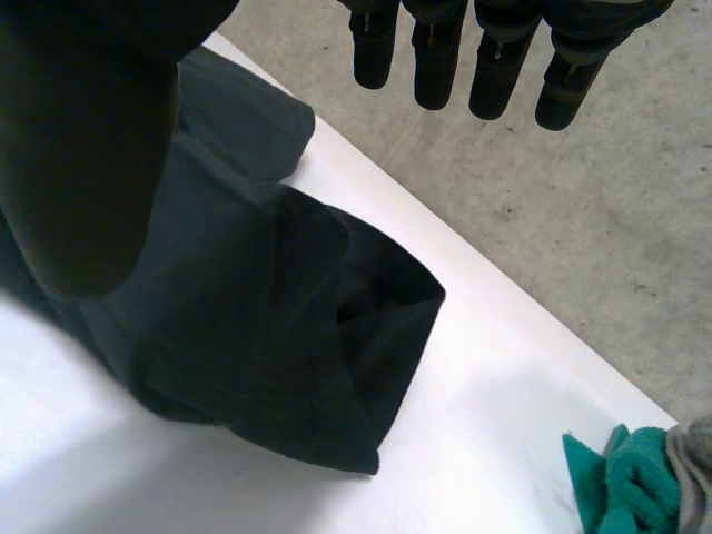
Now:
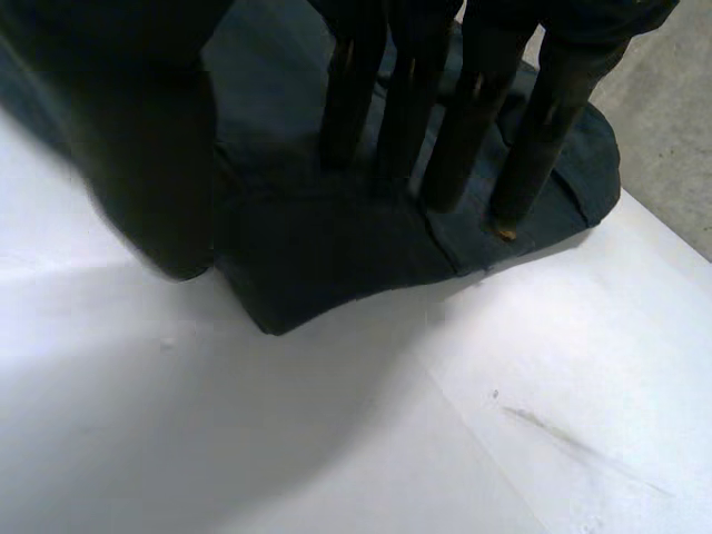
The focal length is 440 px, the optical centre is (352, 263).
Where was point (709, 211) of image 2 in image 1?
[485, 222]
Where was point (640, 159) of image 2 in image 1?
[436, 184]
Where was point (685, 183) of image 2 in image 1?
[467, 201]
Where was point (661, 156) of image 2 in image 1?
[449, 181]
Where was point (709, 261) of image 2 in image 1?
[490, 261]
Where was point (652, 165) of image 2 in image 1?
[444, 188]
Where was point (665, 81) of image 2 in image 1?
[445, 124]
